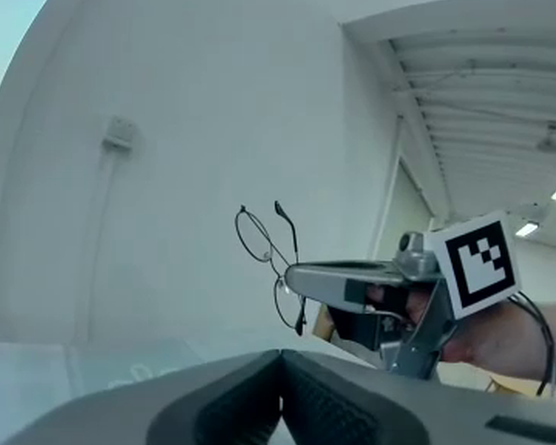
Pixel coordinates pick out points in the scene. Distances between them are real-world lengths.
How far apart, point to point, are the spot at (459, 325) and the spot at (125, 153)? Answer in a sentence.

The spot at (459, 325) and the spot at (125, 153) are 80.1 cm apart.

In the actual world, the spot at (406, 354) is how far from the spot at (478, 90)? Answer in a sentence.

Going straight from the spot at (406, 354) to the spot at (478, 90) covers 237.1 cm.

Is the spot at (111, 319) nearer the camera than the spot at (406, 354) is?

no

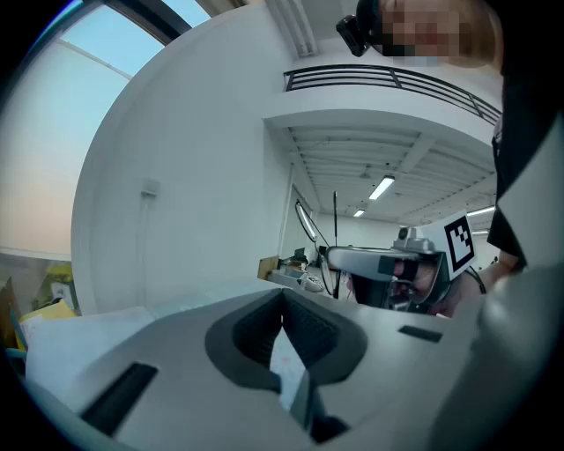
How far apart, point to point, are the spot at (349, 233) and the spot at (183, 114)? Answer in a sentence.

The spot at (349, 233) and the spot at (183, 114) are 579.7 cm apart.

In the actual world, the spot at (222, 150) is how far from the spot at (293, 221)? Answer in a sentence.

Going straight from the spot at (222, 150) to the spot at (293, 221) covers 252.9 cm.

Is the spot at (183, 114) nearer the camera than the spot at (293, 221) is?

yes

